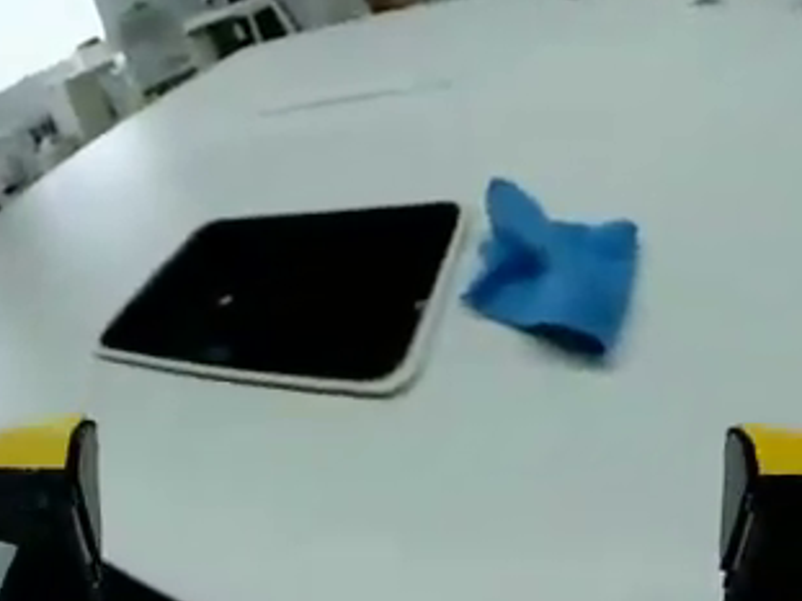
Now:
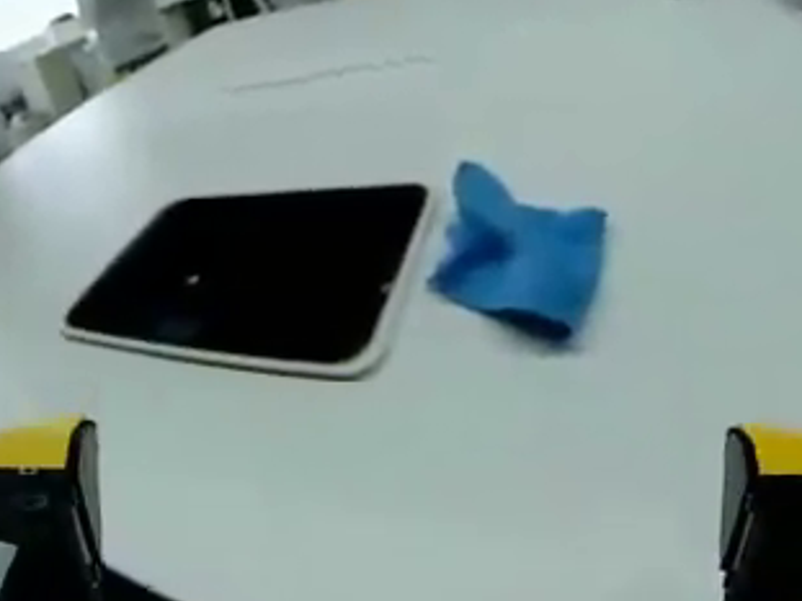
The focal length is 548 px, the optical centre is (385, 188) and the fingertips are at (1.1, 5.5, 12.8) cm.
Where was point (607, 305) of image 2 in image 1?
[639, 320]
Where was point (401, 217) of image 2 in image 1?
[434, 236]
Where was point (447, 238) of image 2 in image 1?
[480, 255]
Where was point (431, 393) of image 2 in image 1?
[466, 409]
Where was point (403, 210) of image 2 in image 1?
[436, 228]
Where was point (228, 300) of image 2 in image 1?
[262, 320]
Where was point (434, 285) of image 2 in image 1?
[467, 301]
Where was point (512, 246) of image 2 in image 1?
[545, 261]
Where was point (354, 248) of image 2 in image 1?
[388, 267]
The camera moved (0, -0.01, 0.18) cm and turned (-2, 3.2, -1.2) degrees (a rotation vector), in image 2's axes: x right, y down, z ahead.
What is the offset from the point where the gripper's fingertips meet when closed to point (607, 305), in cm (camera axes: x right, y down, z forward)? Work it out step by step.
Match in image 1: (639, 320)
Lens distortion: too large to triangulate
Depth ≈ 23.9 cm
Right of the camera ≈ 10.5 cm
Down from the camera ≈ 5.5 cm
From the fingertips = (right, down, depth) − fingertips = (10.5, 5.5, 23.9) − (1.1, 5.5, 12.8) = (9.4, 0.0, 11.1) cm
If I closed now, would that point be between the fingertips? no
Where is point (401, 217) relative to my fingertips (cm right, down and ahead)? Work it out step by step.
Match in image 1: (434, 236)
Lens distortion: small
With the camera's turn undone = (434, 236) rotated by (2, -3.2, 1.2) degrees = (402, 217)
Parallax in x = 402 − 401 = 1 px, too small to triangulate
Depth ≈ 33.7 cm
Right of the camera = (x − centre x) × depth / focal length = (401 − 385) × 33.7 / 548 = 1.0 cm
Down from the camera = (y − centre y) × depth / focal length = (217 − 188) × 33.7 / 548 = 1.8 cm
From the fingertips = (right, down, depth) − fingertips = (1.0, 1.8, 33.7) − (1.1, 5.5, 12.8) = (-0.1, -3.7, 20.9) cm
If I closed now, would that point be between the fingertips? no
